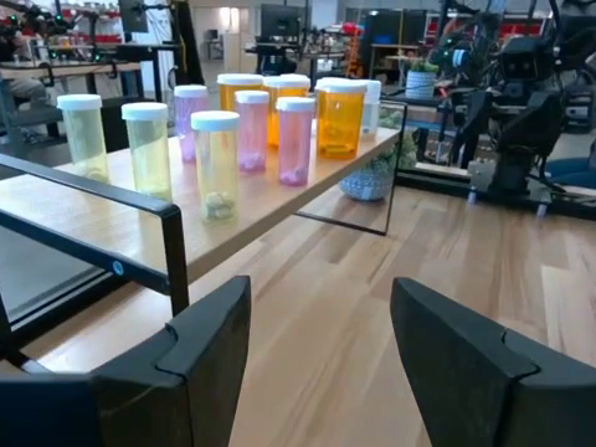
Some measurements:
- the wide white cap at 83,101 ahead of fingertips along the gripper's axis: 7 inches
- alignment offset from the gripper's centerline to the wide white cap at 83,101: left 6 inches, up 2 inches
